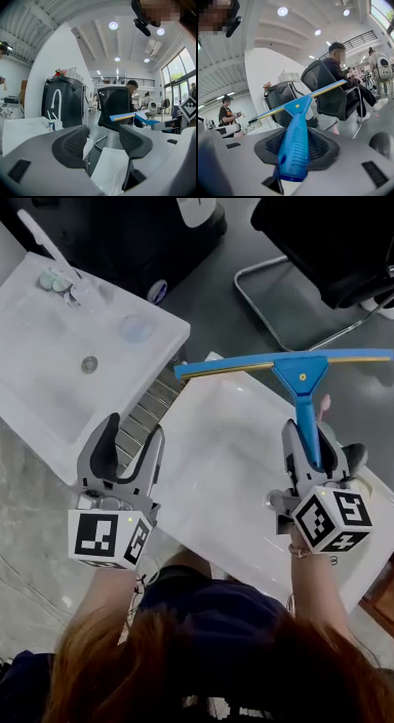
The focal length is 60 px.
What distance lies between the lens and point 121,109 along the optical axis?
2.393ft

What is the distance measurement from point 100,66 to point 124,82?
3411 mm

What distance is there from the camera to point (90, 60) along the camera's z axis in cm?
682.3

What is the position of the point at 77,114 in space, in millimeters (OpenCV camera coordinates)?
(-309, 238, 844)

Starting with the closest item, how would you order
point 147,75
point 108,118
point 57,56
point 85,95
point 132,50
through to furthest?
point 108,118 < point 85,95 < point 57,56 < point 132,50 < point 147,75

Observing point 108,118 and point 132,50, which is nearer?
point 108,118

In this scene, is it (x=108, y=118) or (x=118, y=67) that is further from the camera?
(x=118, y=67)

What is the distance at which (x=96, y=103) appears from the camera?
473.7cm

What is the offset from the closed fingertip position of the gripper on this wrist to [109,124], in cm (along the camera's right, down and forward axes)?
(14.3, 34.8, 70.2)

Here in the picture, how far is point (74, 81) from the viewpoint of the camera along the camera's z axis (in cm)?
77.0

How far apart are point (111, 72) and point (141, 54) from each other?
4021 millimetres

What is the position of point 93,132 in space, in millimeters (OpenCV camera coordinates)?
(-120, 904, 1414)

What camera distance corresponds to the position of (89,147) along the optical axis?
301 millimetres

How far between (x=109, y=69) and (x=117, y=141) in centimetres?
693.3

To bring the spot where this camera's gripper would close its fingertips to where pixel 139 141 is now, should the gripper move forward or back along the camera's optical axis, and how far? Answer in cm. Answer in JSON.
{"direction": "back", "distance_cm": 6.5}

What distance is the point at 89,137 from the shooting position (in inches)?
44.98

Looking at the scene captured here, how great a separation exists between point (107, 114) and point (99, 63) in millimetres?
7291

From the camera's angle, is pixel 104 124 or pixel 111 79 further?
pixel 111 79

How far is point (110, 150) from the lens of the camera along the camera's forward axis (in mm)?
284

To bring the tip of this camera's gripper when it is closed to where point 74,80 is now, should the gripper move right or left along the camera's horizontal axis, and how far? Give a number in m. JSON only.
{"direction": "left", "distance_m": 0.345}

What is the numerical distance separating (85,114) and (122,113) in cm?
64.8

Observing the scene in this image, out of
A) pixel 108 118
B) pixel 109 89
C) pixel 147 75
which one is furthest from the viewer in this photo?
pixel 147 75

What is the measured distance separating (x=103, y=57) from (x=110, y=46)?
1795 millimetres

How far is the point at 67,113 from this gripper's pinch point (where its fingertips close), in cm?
73.4

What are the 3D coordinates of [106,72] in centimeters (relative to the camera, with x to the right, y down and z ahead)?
(98.6, -313.7, 682.4)

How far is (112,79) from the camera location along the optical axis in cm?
672.7

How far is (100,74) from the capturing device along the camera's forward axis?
7100 mm
